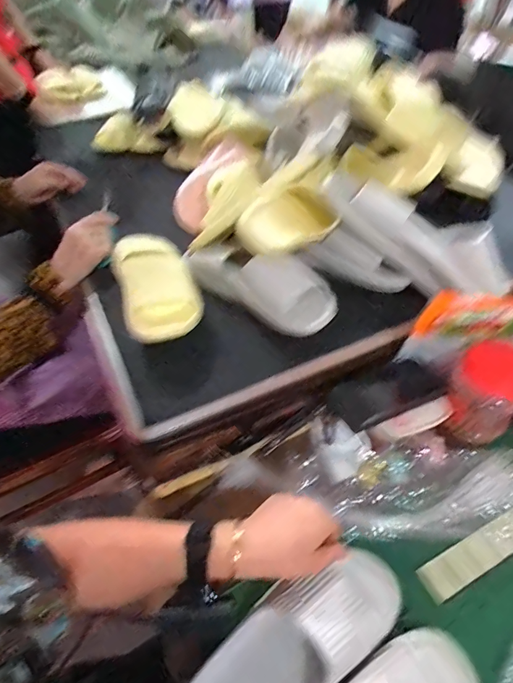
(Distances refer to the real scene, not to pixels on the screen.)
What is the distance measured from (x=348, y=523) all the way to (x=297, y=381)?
19.2 cm

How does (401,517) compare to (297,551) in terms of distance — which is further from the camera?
(401,517)

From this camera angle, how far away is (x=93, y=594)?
1.347ft

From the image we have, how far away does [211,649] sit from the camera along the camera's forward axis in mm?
417

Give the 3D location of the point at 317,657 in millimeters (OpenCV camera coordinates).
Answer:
(58, 303, 397)

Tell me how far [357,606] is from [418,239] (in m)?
0.540

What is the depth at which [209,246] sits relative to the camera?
692 mm

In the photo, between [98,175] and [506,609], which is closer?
[506,609]

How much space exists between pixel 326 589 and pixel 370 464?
19.1cm

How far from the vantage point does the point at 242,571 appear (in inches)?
15.92

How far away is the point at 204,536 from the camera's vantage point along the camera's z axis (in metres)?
0.410

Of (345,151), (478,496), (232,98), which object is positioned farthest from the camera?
(232,98)

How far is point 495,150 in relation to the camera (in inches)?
32.61

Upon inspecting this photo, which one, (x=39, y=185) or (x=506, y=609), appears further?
(x=39, y=185)

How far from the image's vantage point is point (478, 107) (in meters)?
1.211

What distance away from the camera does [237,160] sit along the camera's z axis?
84.7 cm

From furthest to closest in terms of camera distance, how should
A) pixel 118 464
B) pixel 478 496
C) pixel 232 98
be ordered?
pixel 232 98, pixel 118 464, pixel 478 496

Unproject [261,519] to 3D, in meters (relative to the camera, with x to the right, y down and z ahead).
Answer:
(0.006, 0.187, 0.436)

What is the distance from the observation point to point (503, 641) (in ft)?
1.429

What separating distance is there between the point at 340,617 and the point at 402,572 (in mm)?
111

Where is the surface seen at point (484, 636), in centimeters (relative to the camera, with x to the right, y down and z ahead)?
(24.3, 31.6, 44.1)

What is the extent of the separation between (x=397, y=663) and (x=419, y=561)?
11.8 cm

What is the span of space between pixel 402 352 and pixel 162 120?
876mm
